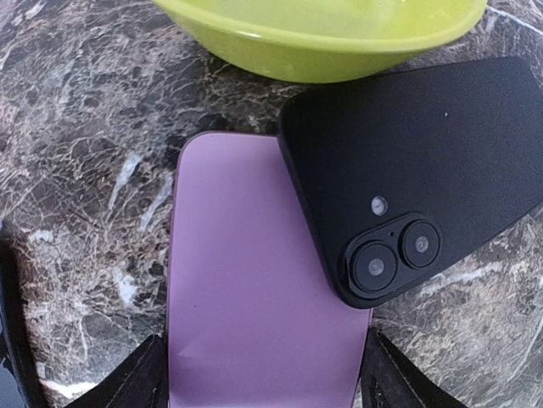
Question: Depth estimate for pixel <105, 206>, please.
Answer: 100 mm

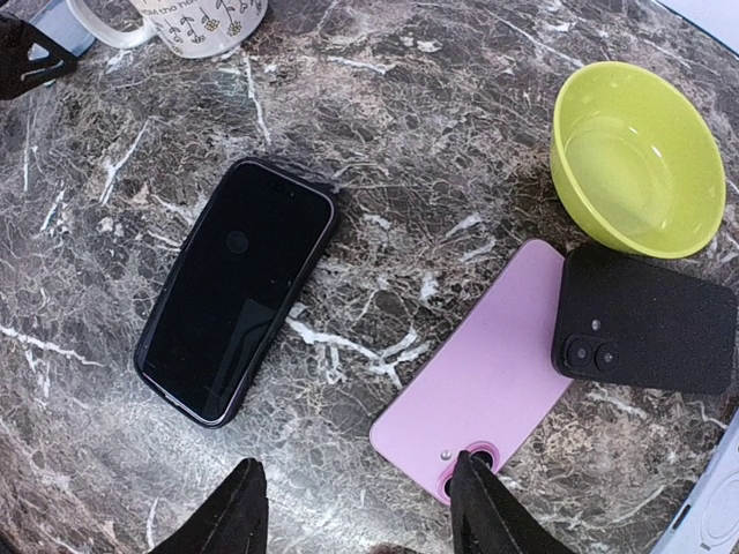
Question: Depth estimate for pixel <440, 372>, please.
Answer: 198 mm

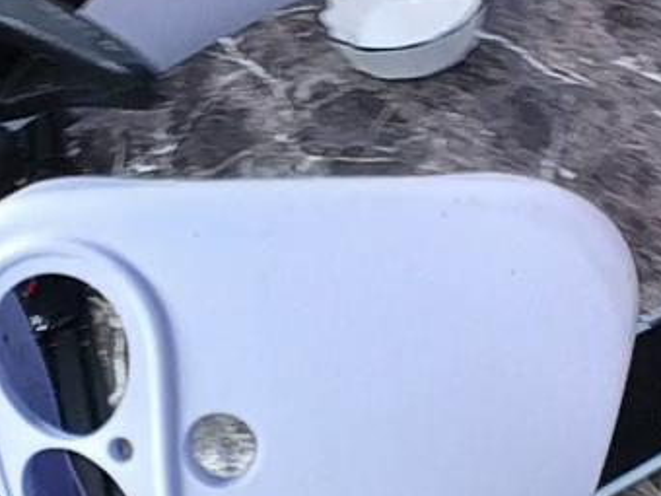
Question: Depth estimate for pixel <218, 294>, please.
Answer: 60 mm

